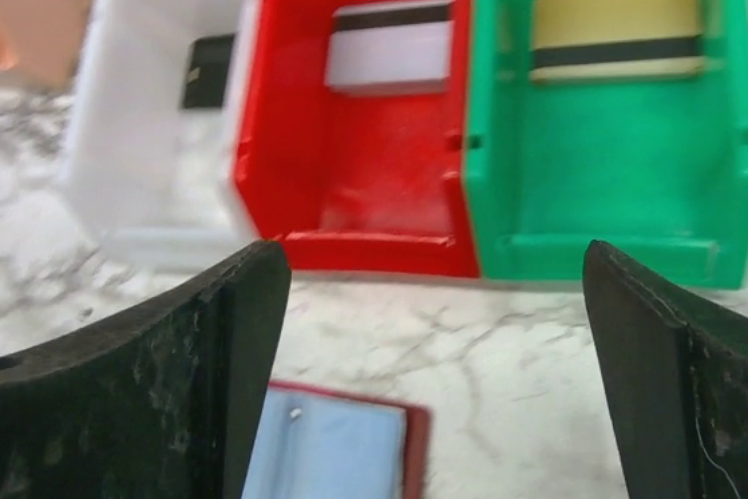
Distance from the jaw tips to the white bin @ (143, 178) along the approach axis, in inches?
6
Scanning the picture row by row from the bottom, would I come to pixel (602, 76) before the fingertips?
no
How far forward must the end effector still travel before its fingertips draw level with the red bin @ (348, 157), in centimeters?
16
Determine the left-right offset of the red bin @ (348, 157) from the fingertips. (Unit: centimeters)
6 to the left
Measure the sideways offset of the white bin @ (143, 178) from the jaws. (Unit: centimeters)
20 to the left
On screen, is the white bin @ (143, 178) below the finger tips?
no
